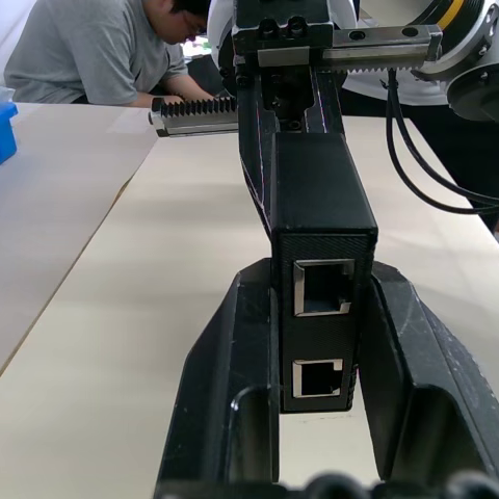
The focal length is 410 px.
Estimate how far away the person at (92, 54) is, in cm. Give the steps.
Actual span ~ 43.2 cm
Edges: (11, 54), (182, 54)
Span in pixels = 182 - 11 = 171 px
Distance = focal length * actual span / span in pixels = 410 * 43.2 / 171 = 103.6 cm
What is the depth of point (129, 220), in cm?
41.2
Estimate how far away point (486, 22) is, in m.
0.250
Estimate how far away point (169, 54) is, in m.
1.155
